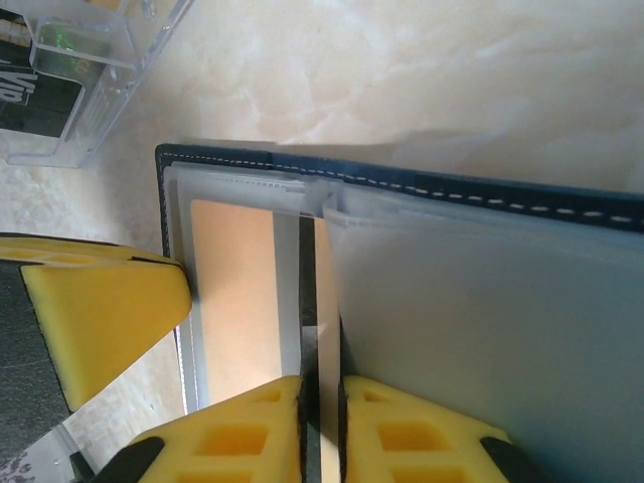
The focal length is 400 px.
**Question:** Quick check: how far is pixel (414, 409) from the orange-gold card near (236, 292)? Roughly is fine. Reply in plain English.
**Answer:** About 6 cm apart.

**Question:** Quick check: how far is pixel (188, 369) from pixel (150, 353)? Roughly is fine. Reply in plain English.
**Answer:** About 7 cm apart.

**Question:** Quick check: how far is pixel (21, 46) from pixel (64, 131)? Roughly is fine. Reply in plain English.
**Answer:** About 6 cm apart.

**Question:** Quick check: how far is pixel (97, 57) from pixel (461, 364)? Roughly is fine. Reply in plain English.
**Answer:** About 15 cm apart.

**Question:** Which is further off, the orange-gold card near (236, 292) or pixel (414, 409)? Reply in plain English.
**Answer:** That would be the orange-gold card near (236, 292).

**Question:** Please report the distance between the lens and pixel (461, 364). Roughly is fine. Reply in plain English.
**Answer:** About 7 cm.

**Question:** Quick one: depth of pixel (150, 353)? Roughly is fine. Reply in plain English.
**Answer:** Around 20 cm.

**Question:** How far is pixel (97, 57) from me, looking through this camera? Roughly is fine. Reply in plain English.
**Answer:** Roughly 13 cm from the viewpoint.

